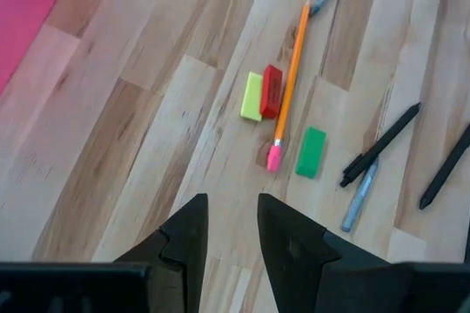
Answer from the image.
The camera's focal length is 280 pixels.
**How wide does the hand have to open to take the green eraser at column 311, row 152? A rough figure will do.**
Probably around 2 centimeters.

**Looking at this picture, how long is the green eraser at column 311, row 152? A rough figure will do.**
5 centimeters or so.

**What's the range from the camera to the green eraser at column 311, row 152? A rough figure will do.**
The depth is 28 centimeters.

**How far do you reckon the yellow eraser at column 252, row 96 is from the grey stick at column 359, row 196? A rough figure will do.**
I'd say 15 centimeters.

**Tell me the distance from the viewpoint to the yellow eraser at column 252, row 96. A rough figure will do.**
The depth is 28 centimeters.

